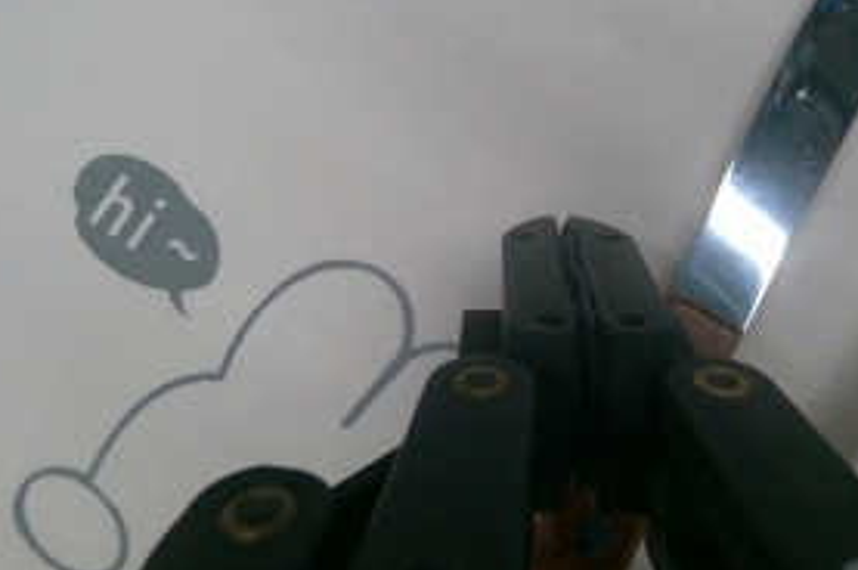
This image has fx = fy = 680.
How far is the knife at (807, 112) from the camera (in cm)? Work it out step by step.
Physical size ≈ 1.4 cm
Endpoints: (769, 92), (846, 132)
Apparent size = √((846 - 769)² + (132 - 92)²) = 87 px
Distance = focal length × physical size / apparent size = 680 × 1.4 / 87 = 10.9 cm
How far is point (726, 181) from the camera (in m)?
0.114
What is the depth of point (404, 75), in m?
0.121
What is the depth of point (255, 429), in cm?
11.1
